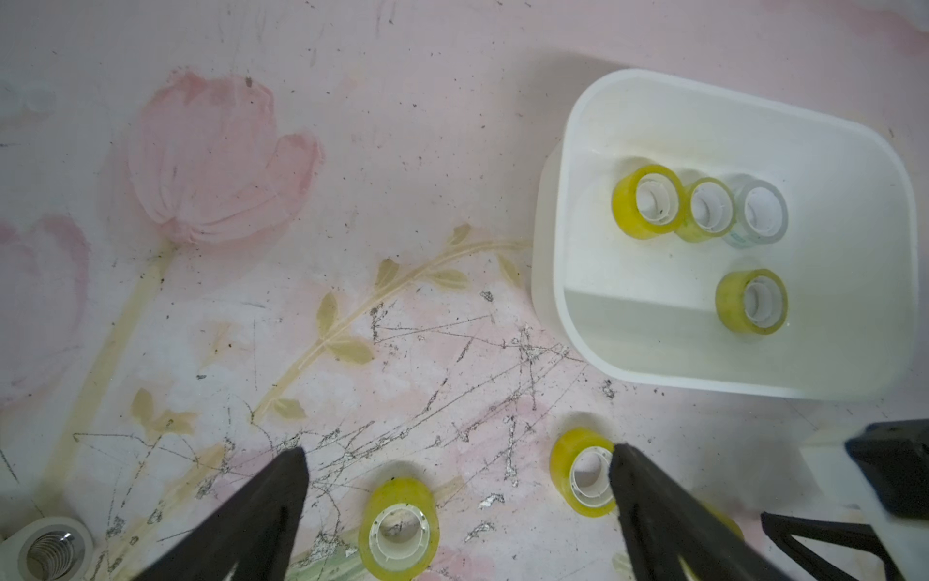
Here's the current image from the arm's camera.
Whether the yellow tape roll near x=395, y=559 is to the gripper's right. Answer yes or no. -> no
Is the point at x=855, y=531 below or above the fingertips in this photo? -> below
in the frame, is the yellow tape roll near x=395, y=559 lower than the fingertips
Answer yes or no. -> yes
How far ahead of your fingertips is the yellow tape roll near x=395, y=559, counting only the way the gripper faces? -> around 4.1 centimetres
